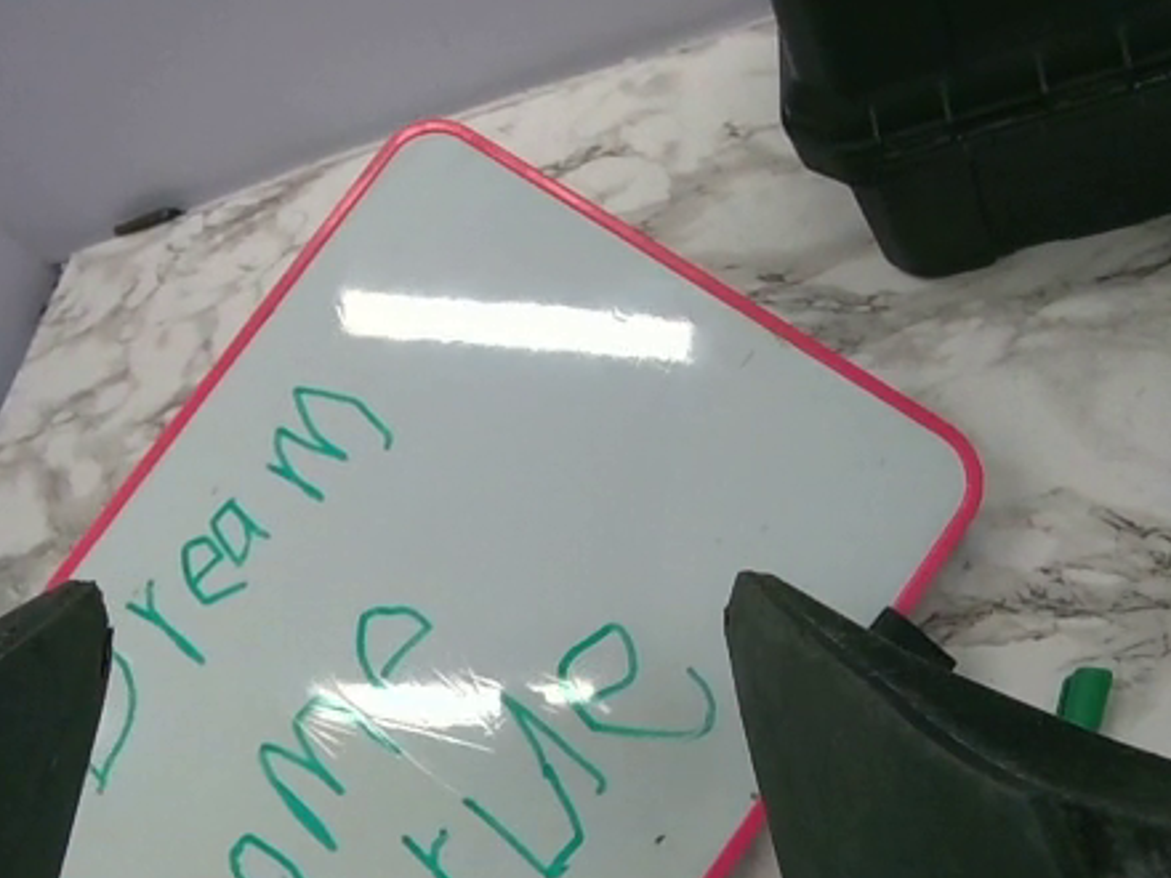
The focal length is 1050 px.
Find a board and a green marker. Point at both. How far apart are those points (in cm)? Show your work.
Board: at (419, 762), depth ≈ 39.7 cm
Green marker: at (1087, 695), depth ≈ 35.2 cm
Difference across the image ≈ 23.2 cm
Depth difference = 39.7 − 35.2 = 4.5 cm
Distance = √(difference across the image² + depth difference²) = √(23.2² + 4.5²) = 23.6 cm
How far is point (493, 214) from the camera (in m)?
0.435
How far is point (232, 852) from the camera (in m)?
0.401
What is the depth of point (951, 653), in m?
0.393
